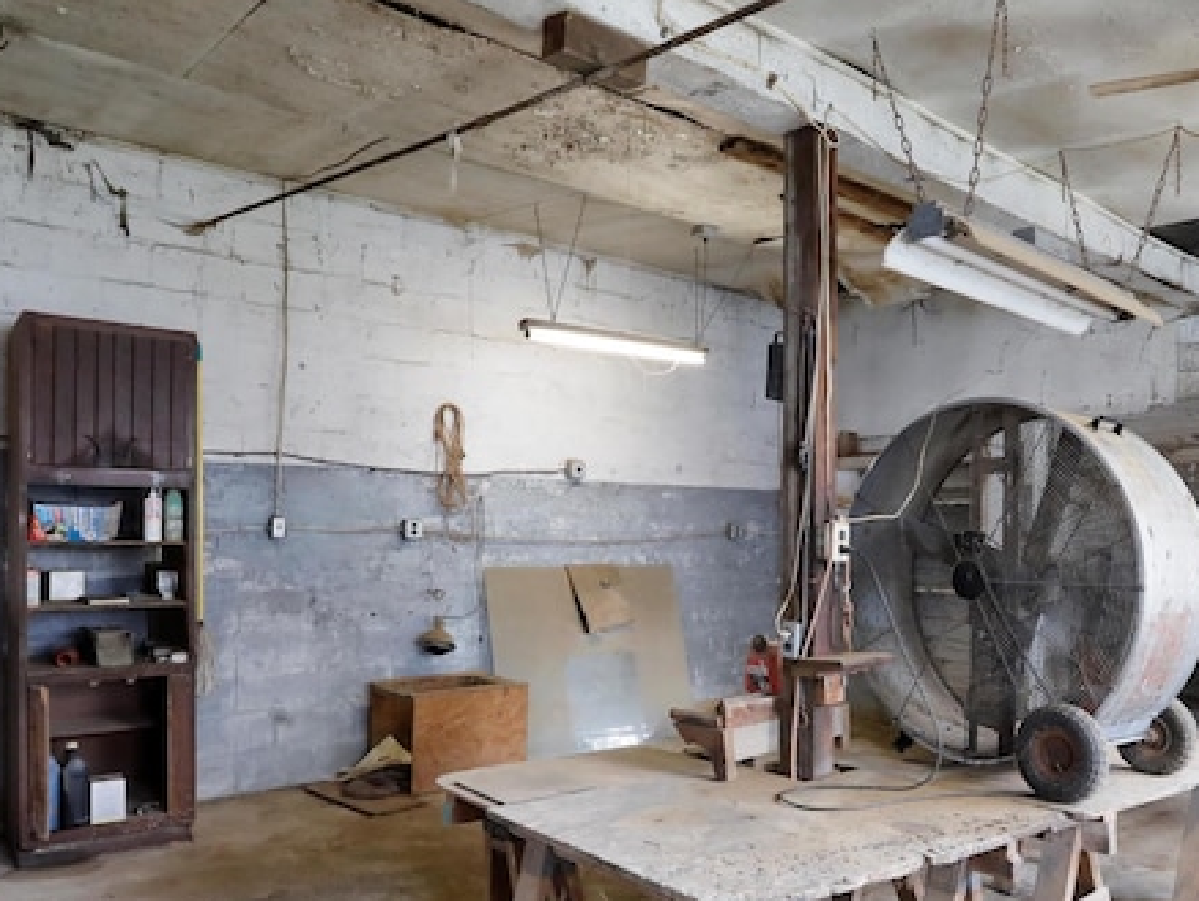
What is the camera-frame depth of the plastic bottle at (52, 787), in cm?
385.5
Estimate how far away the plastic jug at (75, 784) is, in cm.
391.4
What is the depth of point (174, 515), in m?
4.125
